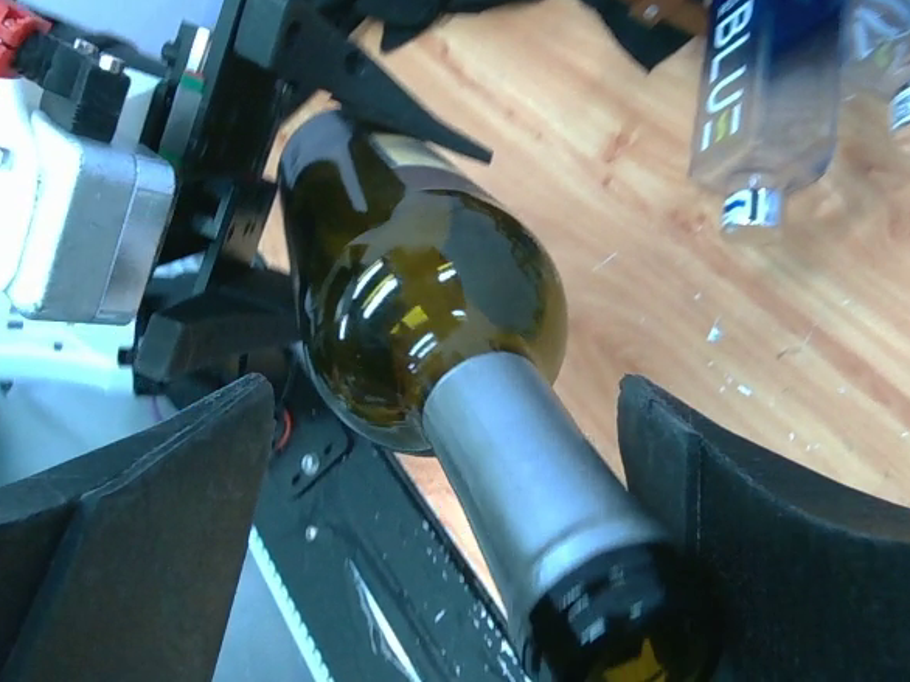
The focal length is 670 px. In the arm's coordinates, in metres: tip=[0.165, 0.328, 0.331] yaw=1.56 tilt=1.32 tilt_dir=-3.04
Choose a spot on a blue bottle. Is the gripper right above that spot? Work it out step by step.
Blue bottle: pixel (766, 114)
Spot straight below the gripper: (443, 392)
Error right in the picture ≈ 0.099 m
Error up in the picture ≈ 0.205 m
Picture right, in the arm's axes = (cos(yaw), sin(yaw)) = (cos(1.56), sin(1.56)) = (0.011, 1.000)
Picture up, in the arm's axes = (-sin(yaw), cos(yaw)) = (-1.000, 0.011)
Move = error right · picture right + error up · picture up = 0.099 · (0.011, 1.000) + 0.205 · (-1.000, 0.011) = (-0.204, 0.101) m
Target = tip + move = (0.165, 0.328) + (-0.204, 0.101) = (-0.039, 0.429) m
Distance to move = √((-0.204)² + 0.101²) = 0.228 m
Lined up (within 0.02 m)? 0.228 ≥ 0.02, so no
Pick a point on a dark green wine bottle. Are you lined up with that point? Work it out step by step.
Dark green wine bottle: pixel (434, 308)
Spot straight below the gripper: (443, 392)
Error right in the picture ≈ 0.000 m
Error up in the picture ≈ 0.018 m
Picture right, in the arm's axes = (cos(yaw), sin(yaw)) = (cos(1.56), sin(1.56)) = (0.011, 1.000)
Picture up, in the arm's axes = (-sin(yaw), cos(yaw)) = (-1.000, 0.011)
Move = error right · picture right + error up · picture up = 0.000 · (0.011, 1.000) + 0.018 · (-1.000, 0.011) = (-0.018, 0.000) m
Target = tip + move = (0.165, 0.328) + (-0.018, 0.000) = (0.147, 0.328) m
Distance to move = √((-0.018)² + 0.000²) = 0.018 m
Lined up (within 0.02 m)? 0.018 < 0.02, so yes
